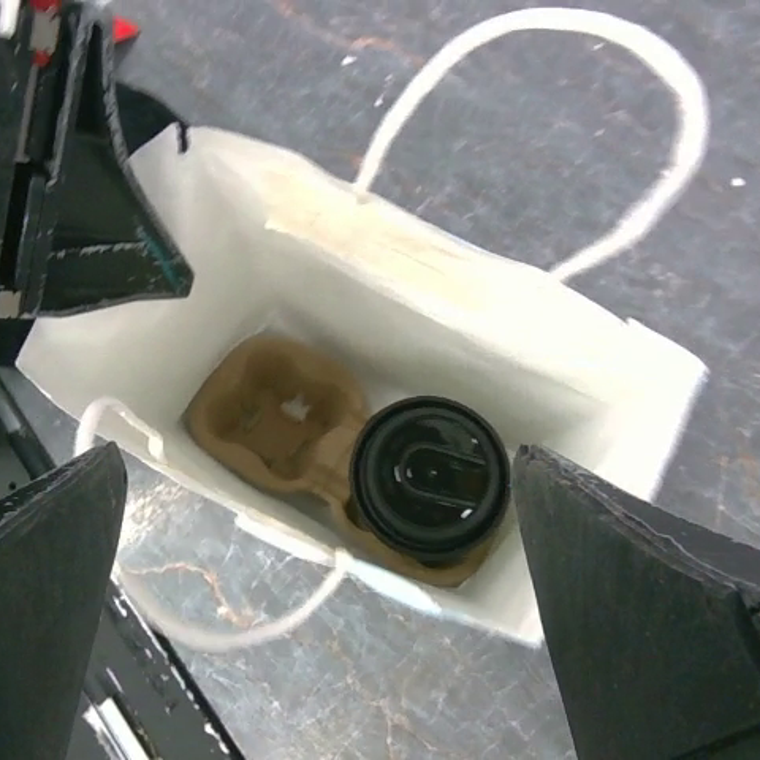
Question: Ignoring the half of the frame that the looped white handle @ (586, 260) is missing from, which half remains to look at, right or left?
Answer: right

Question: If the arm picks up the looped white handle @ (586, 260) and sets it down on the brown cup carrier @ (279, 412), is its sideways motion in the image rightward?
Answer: no

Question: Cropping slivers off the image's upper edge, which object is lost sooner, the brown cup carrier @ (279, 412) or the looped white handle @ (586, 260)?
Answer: the looped white handle

